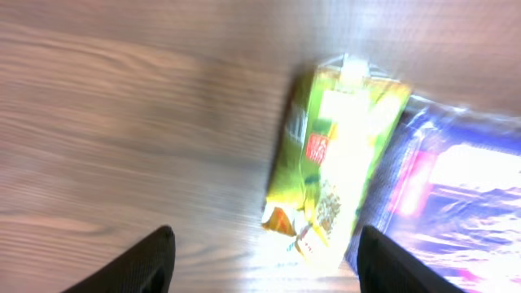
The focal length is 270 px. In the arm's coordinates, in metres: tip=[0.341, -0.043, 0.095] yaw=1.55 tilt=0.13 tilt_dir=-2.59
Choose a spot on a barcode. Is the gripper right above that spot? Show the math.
Barcode: at (297, 117)
Where the gripper would land: (269, 142)
Gap right in the image: about 0.017 m
Gap up in the image: about 0.027 m
Image right, in the arm's axes = (cos(yaw), sin(yaw)) = (cos(1.55), sin(1.55)) = (0.021, 1.000)
Image up, in the arm's axes = (-sin(yaw), cos(yaw)) = (-1.000, 0.021)
Move = gap right * image right + gap up * image up = 0.017 * (0.021, 1.000) + 0.027 * (-1.000, 0.021) = (-0.027, 0.018) m
Goal = tip + move = (0.341, -0.043) + (-0.027, 0.018) = (0.314, -0.025) m
Distance to move = sqrt((-0.027)^2 + 0.018^2) = 0.032 m
Lined up (within 0.02 m)? 0.032 >= 0.02, so no
